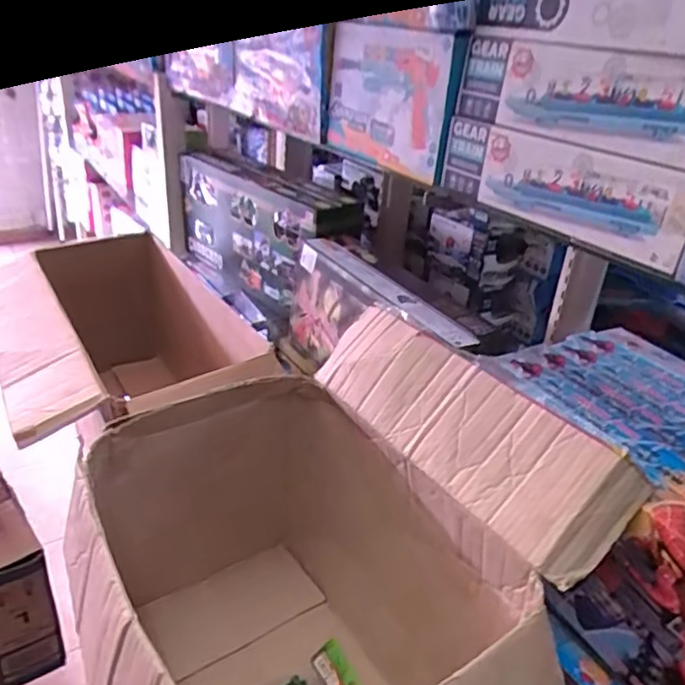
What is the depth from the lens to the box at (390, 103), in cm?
72.6
